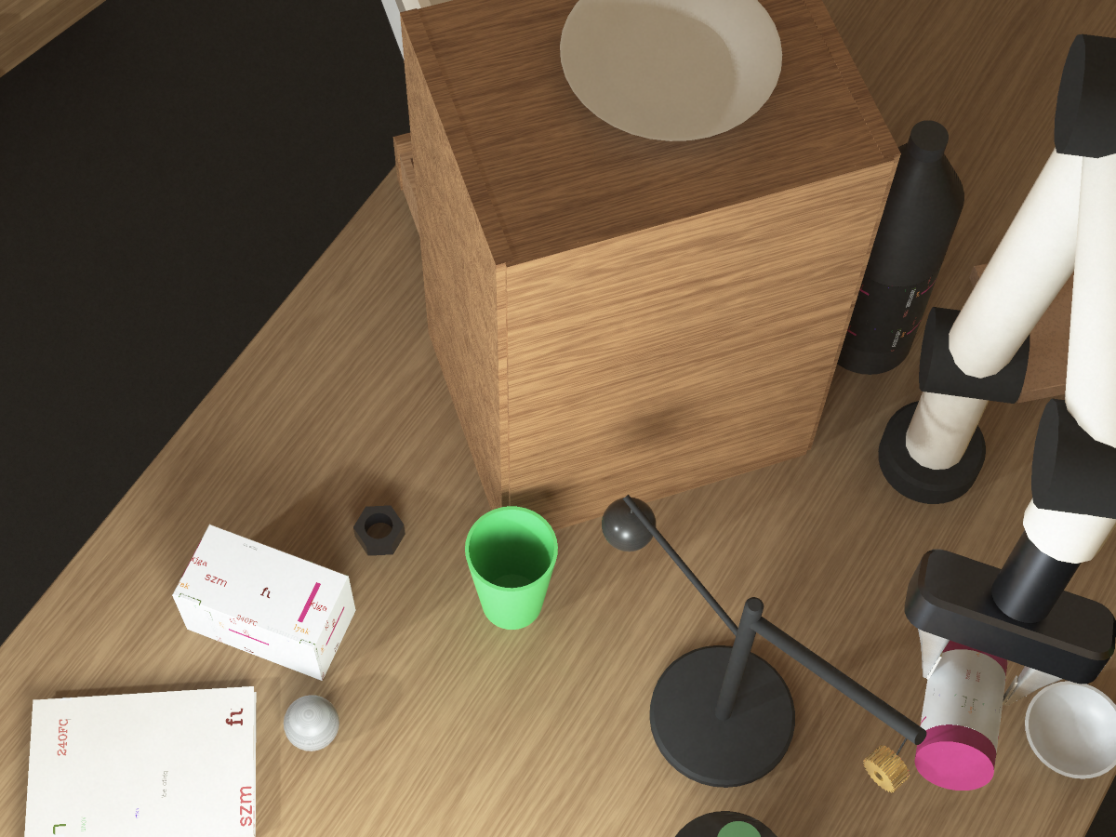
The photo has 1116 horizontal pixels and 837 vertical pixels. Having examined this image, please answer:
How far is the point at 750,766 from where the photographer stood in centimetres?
153.5

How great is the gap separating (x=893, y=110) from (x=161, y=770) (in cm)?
95.8

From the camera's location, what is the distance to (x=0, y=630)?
7.422ft

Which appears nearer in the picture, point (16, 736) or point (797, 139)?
point (797, 139)

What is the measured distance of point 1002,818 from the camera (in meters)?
1.533

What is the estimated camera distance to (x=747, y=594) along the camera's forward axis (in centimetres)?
162.2

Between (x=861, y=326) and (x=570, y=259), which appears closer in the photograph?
(x=570, y=259)

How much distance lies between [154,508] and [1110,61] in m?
0.947

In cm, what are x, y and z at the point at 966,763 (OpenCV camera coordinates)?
(28.6, 24.1, 129.6)

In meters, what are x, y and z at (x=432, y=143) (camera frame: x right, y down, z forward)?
(-0.092, -0.202, 1.362)

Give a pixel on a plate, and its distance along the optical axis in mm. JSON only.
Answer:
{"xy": [671, 63], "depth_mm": 1314}

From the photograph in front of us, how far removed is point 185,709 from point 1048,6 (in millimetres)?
1129

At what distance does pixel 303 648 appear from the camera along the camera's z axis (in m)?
1.519

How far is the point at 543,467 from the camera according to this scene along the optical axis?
152.6 cm

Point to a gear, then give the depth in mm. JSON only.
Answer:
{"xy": [886, 768], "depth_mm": 1297}

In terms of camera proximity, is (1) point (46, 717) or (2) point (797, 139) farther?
(1) point (46, 717)

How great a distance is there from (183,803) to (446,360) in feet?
1.461

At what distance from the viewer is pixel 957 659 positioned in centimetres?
133.8

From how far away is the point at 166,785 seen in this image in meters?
1.518
